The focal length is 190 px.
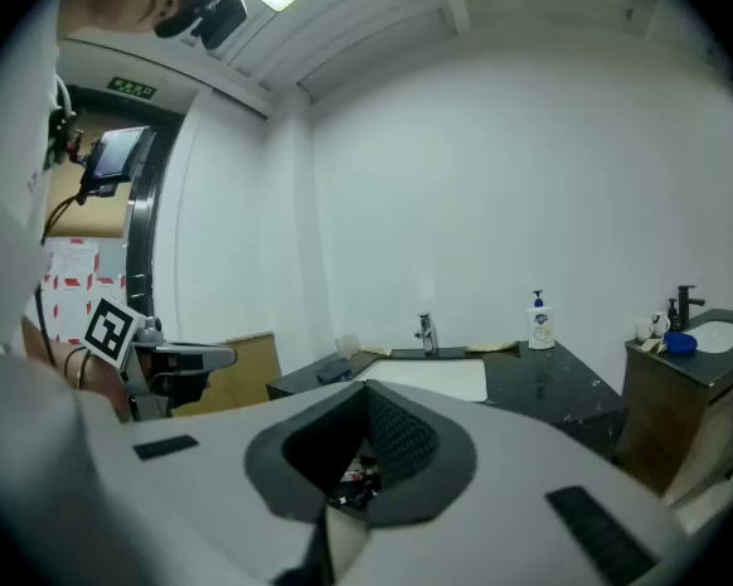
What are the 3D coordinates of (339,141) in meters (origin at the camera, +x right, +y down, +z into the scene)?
(-0.177, -1.010, 1.059)

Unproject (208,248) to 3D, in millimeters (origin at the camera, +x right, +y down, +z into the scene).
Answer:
(-858, -238, 837)

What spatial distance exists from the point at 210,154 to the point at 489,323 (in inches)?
71.30

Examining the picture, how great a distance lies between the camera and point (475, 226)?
0.75 m

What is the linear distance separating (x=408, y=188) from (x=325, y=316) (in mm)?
823

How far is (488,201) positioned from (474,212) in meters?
0.08

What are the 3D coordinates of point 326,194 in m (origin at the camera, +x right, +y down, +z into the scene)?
(-0.252, -0.628, 1.116)

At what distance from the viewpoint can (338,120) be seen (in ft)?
3.48

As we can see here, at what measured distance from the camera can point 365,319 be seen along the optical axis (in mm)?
1021

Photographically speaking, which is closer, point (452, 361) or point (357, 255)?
point (452, 361)

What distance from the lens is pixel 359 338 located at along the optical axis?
104.3 cm

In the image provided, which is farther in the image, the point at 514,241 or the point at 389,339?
the point at 389,339

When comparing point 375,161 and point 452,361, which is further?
point 375,161

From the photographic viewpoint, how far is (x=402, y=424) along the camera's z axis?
0.234 feet

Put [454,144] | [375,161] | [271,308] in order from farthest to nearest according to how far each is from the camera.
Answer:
[271,308]
[375,161]
[454,144]

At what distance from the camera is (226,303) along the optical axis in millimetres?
900

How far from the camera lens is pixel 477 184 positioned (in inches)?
28.60

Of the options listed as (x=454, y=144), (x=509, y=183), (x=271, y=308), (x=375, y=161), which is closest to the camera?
(x=509, y=183)

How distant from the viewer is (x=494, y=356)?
1.953ft

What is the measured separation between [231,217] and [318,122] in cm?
98.5

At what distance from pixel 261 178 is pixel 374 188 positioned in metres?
0.86

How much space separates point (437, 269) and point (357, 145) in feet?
2.98

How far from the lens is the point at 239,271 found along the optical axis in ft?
3.25
